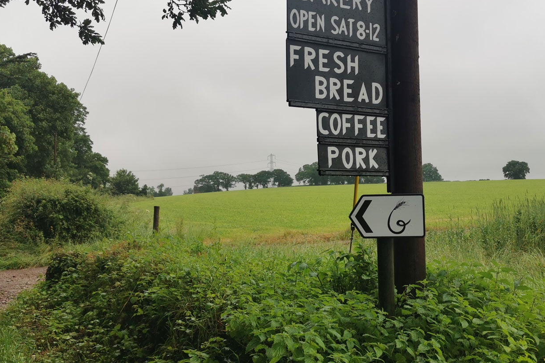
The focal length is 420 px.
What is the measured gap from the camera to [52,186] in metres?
17.9

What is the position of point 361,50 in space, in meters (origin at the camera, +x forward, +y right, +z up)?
(3.97, 0.84, 1.22)

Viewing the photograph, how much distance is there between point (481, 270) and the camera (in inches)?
169

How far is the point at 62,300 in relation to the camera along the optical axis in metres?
7.63

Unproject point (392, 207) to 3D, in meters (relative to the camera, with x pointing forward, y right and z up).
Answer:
(3.60, 1.05, -0.23)

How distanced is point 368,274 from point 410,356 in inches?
56.4

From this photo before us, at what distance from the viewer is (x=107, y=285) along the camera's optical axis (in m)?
7.18

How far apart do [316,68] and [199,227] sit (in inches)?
597

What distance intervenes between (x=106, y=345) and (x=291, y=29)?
435cm

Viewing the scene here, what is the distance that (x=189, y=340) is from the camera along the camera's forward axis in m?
4.42

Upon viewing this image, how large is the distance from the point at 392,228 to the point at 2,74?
2321 centimetres

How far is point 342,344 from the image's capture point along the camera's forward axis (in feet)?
10.6

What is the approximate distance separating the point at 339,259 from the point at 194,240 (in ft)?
19.9

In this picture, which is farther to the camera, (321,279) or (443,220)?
(443,220)

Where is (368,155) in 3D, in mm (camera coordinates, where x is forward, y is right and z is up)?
(3867, 898, 240)

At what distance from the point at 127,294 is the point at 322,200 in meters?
36.3

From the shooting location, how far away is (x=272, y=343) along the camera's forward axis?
3101 mm

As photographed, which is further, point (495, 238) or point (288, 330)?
point (495, 238)

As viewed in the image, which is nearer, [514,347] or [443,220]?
[514,347]

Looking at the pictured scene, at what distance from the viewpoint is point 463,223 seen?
45.6 feet

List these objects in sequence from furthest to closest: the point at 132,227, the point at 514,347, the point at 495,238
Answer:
1. the point at 132,227
2. the point at 495,238
3. the point at 514,347

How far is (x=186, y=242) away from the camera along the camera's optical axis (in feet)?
30.5

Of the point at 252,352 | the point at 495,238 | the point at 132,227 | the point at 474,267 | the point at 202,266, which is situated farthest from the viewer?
the point at 132,227
